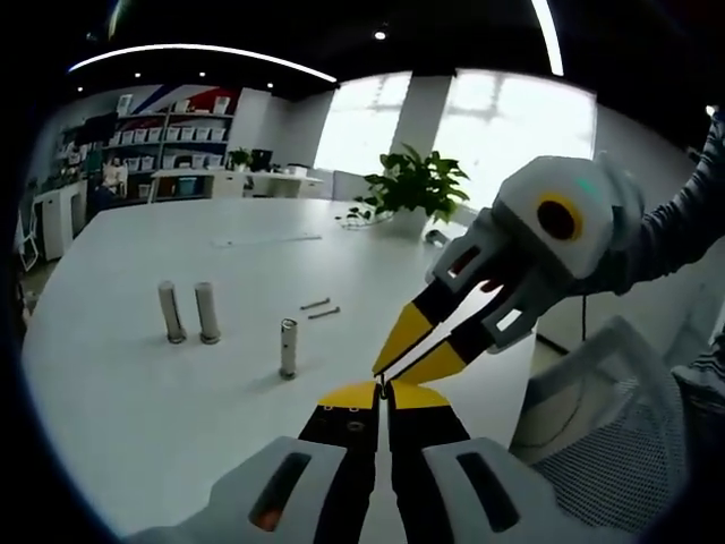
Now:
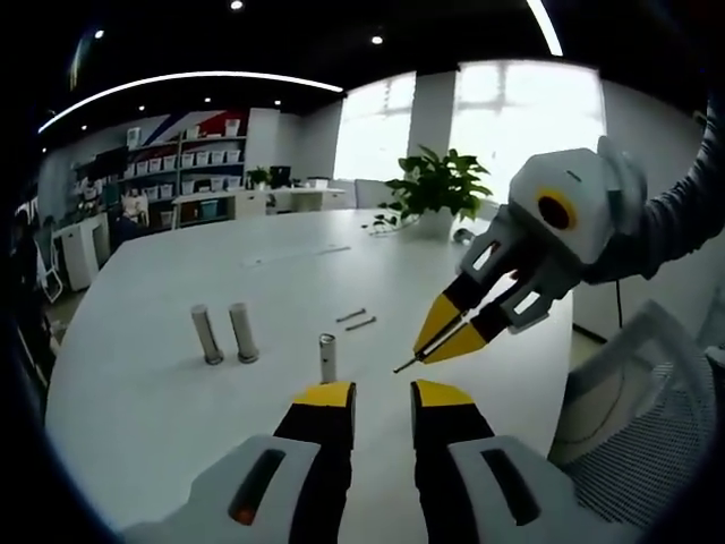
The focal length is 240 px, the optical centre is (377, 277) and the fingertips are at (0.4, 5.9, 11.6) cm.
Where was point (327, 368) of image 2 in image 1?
[287, 354]
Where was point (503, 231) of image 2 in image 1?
[485, 237]
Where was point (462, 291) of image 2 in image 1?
[434, 300]
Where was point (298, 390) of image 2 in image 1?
[259, 376]
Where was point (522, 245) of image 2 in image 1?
[505, 254]
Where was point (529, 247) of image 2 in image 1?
[513, 257]
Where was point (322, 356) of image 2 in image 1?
[283, 341]
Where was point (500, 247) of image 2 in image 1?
[479, 254]
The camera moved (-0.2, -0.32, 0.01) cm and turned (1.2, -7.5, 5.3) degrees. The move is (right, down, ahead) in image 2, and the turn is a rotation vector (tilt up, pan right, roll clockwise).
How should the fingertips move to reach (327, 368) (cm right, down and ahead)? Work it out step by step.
In image 1: (287, 354)
Lens distortion: small
Without the rotation = (287, 354) rotated by (-1.2, 7.5, -5.3) degrees = (328, 363)
Shift in y = 363 - 368 = -5 px, too small to triangulate
Estimated depth ≈ 19.9 cm
Right of the camera ≈ -4.4 cm
Down from the camera ≈ 8.0 cm
From the fingertips = (right, down, depth) - fingertips = (-4.4, 8.0, 19.9) - (0.4, 5.9, 11.6) = (-4.8, 2.1, 8.3) cm
Between the fingers? no
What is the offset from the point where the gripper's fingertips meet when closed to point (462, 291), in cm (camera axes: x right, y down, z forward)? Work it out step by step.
In image 1: (434, 300)
Lens distortion: small
Without the rotation = (434, 300) rotated by (-1.2, 7.5, -5.3) degrees = (471, 299)
Shift in x = 471 - 462 = 9 px, too small to triangulate
Estimated depth ≈ 16.0 cm
Right of the camera ≈ 6.0 cm
Down from the camera ≈ 1.0 cm
From the fingertips = (right, down, depth) - fingertips = (6.0, 1.0, 16.0) - (0.4, 5.9, 11.6) = (5.6, -4.9, 4.4) cm
Between the fingers? no
